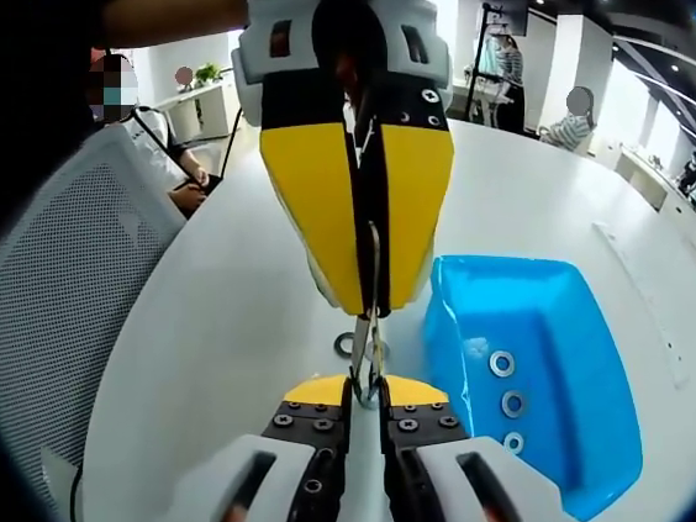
1. How far from the camera would you say the container located at (564,330) is? Reply in plain English.
13.8 cm.
2. What distance separates the tweezers located at (373,298) from the camera? Reply in plain English.
I'd estimate 6.2 cm.
3. So how far away from us is the spot at pixel (226,82) in this picture? Reply in plain English.
Maybe 238.1 cm.
4. distance camera the spot at pixel (216,280)
Reply in plain English.
The spot at pixel (216,280) sits about 20.1 cm away.
5. Give me the range from the camera to the spot at pixel (344,74). Reply in plain English.
Roughly 7.1 cm from the viewpoint.
6. Which sits closer to the camera, the spot at pixel (175,283) or the spot at pixel (304,206), in this frame? Reply in plain English.
The closer one is the spot at pixel (304,206).
7. depth of the spot at pixel (226,291)
Reply in plain English.
It's 19.3 cm away.
